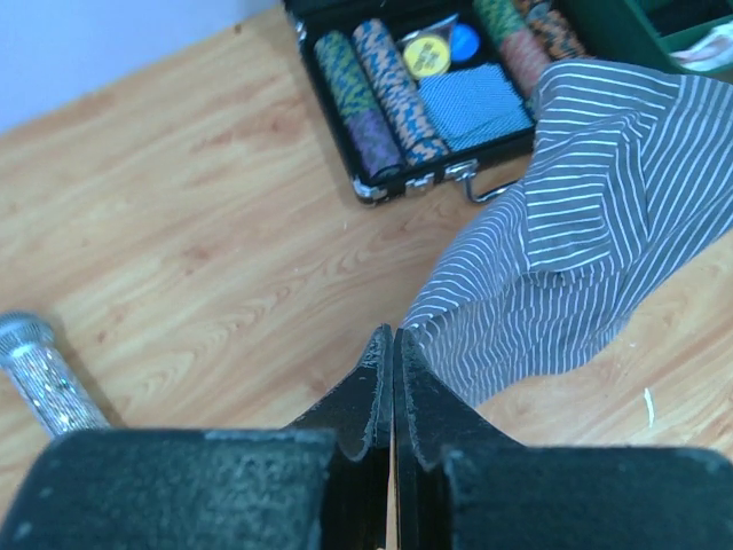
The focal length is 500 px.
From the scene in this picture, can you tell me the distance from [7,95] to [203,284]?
0.29m

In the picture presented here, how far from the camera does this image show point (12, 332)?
42.0 centimetres

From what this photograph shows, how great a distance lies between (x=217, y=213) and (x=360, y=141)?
16.1cm

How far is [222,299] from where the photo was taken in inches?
18.68

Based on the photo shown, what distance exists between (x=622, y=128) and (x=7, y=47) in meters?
0.55

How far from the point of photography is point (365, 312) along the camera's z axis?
463 millimetres

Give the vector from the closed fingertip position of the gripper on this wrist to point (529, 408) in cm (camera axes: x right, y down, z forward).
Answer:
(13.5, 9.8, 27.6)

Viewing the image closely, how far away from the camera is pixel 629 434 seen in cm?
41.3

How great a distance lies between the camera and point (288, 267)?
1.583 ft

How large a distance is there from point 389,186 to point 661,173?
26.2 centimetres

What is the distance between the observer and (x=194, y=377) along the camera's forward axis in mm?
451

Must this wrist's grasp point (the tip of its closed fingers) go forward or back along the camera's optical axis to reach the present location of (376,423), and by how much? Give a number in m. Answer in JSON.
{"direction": "back", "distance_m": 0.069}

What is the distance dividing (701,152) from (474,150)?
250 mm

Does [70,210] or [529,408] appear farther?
[70,210]

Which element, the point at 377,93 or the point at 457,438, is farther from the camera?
the point at 377,93

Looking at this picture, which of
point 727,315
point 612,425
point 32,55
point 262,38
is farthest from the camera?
point 262,38

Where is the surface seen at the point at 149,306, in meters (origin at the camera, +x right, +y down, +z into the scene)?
(-0.202, 0.030, 0.476)

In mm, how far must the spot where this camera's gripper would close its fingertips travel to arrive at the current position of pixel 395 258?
334

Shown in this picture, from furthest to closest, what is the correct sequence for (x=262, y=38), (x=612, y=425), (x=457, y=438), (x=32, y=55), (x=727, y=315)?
(x=262, y=38) > (x=32, y=55) > (x=727, y=315) > (x=612, y=425) > (x=457, y=438)

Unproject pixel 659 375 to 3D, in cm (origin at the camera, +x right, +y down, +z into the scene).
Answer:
(26.5, 9.1, 42.9)

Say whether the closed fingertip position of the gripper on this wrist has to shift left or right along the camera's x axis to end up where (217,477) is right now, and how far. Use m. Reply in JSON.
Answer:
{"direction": "left", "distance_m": 0.018}

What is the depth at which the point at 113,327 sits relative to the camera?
0.47 meters

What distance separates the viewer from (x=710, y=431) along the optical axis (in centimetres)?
41.0

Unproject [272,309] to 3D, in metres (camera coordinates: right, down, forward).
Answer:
(-0.087, 0.033, 0.469)

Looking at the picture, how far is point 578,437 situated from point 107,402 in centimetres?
41.4

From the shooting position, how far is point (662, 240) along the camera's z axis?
0.788 ft

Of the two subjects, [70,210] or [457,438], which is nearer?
[457,438]
